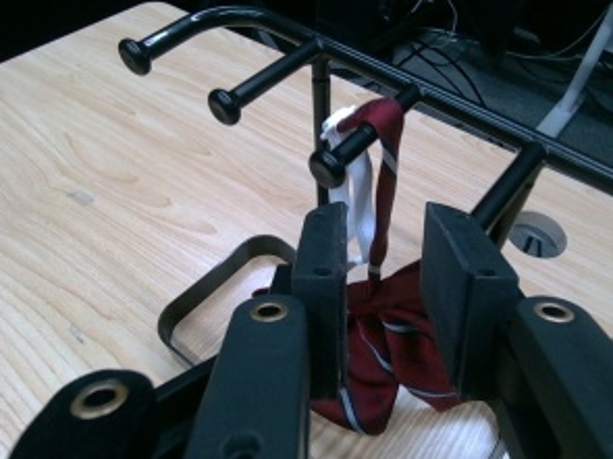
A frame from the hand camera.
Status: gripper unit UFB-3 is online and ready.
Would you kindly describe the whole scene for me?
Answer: A black metal rack with several pegs stands on a light wood-grain table, and a dark red striped bow hangs from one peg by its strap. The dark jaws of a gripper reach in from the bottom of the view, on either side of the bow. Some cables can be seen in the dim area beyond the table.
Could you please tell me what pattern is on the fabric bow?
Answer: Light-coloured stripes
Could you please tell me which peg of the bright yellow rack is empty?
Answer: The rack is actually black rather than yellow, and the pegs nearest its far-left end are empty.
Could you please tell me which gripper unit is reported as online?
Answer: The unit reported as online is UFB-3.
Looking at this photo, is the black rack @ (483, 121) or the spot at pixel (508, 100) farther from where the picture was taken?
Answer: spot at pixel (508, 100)
